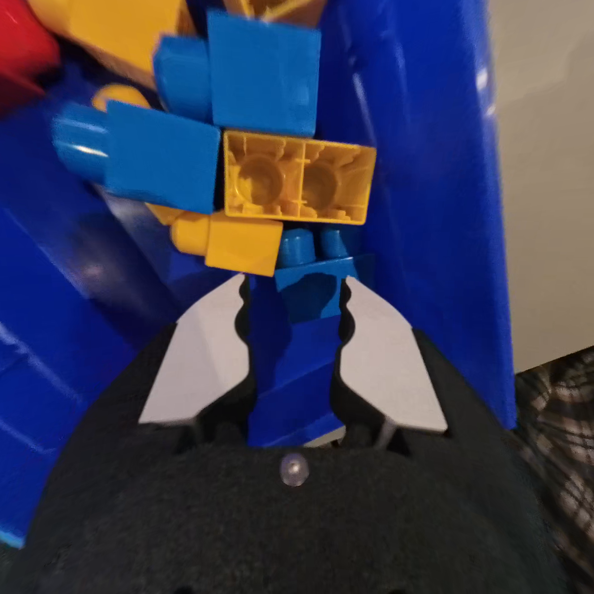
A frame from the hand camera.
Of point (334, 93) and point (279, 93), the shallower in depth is point (279, 93).
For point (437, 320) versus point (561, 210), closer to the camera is point (437, 320).
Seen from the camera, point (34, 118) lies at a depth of 12.8 cm.
